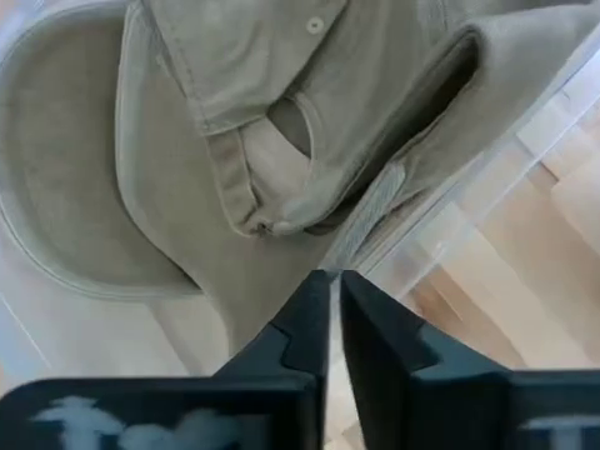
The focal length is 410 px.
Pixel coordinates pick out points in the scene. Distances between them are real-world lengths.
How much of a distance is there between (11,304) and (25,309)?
15mm

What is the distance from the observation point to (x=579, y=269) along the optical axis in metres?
0.24

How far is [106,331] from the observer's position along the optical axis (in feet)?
1.02

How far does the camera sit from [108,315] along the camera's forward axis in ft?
1.02

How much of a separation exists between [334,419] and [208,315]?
0.11 meters

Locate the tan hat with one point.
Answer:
(306, 265)

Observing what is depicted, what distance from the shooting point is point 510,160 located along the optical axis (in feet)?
0.84

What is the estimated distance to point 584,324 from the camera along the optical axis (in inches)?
9.41

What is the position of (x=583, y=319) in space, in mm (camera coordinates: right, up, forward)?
(169, -56, 239)

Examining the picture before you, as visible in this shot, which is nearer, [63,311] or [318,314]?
[318,314]

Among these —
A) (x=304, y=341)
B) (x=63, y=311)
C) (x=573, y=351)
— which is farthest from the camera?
(x=63, y=311)

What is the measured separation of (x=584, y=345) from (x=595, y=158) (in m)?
0.11

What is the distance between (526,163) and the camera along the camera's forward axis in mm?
255

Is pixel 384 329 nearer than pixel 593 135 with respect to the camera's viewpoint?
Yes

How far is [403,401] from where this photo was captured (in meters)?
0.06

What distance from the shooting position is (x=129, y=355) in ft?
1.00

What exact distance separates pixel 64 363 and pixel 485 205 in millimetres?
331

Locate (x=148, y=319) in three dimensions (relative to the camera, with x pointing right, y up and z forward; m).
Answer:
(-0.114, -0.071, 0.304)
